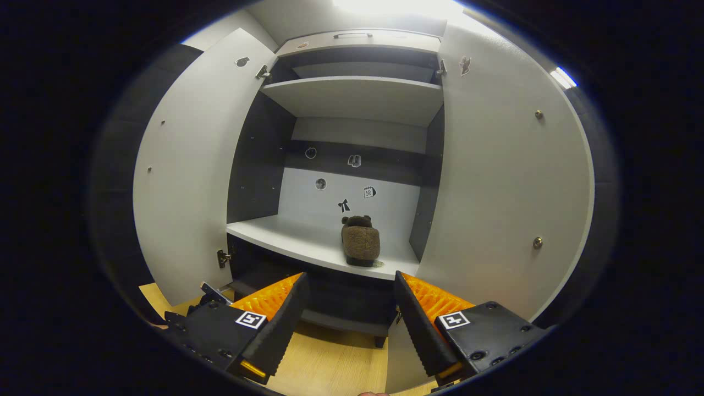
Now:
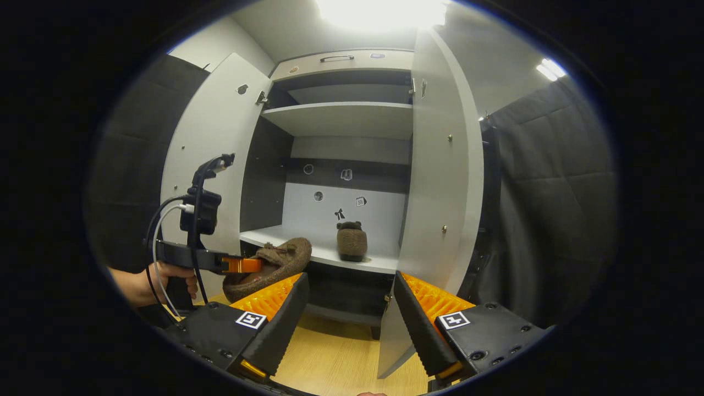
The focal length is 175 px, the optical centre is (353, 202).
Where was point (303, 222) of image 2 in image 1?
[302, 214]
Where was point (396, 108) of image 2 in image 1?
[422, 88]
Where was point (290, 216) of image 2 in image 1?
[287, 206]
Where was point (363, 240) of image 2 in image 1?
[377, 241]
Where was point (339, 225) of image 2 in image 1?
[345, 220]
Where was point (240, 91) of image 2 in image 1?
[239, 63]
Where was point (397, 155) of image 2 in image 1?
[413, 143]
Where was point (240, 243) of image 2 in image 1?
[226, 236]
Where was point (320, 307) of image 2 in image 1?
[318, 314]
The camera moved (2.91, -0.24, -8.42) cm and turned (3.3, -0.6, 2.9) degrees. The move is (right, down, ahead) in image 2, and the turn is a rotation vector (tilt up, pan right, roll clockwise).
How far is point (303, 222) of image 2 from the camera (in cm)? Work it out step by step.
Same point in image 1: (302, 214)
Lens distortion: small
With the camera's turn undone = (302, 214) rotated by (-3.3, 0.6, -2.9) degrees = (305, 227)
Parallax in y = 227 − 222 = 5 px, too small to triangulate
Depth ≈ 71.0 cm
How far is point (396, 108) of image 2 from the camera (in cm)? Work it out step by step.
Same point in image 1: (422, 88)
Lens distortion: too large to triangulate
Depth ≈ 39.7 cm
